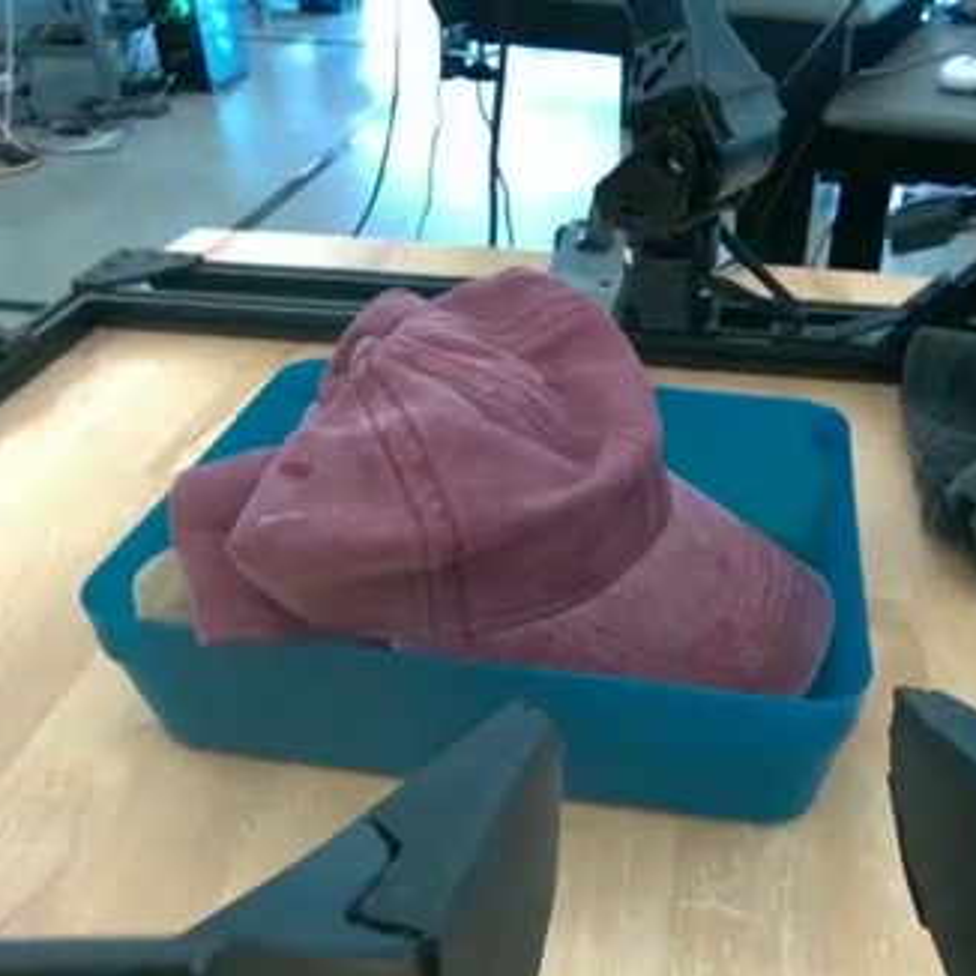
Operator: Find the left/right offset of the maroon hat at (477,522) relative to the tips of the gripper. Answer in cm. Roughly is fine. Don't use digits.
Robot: left five centimetres
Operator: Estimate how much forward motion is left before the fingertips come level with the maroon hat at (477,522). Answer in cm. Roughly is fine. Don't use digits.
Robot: seventeen centimetres
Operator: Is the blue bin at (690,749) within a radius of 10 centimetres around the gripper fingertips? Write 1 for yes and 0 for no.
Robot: 0
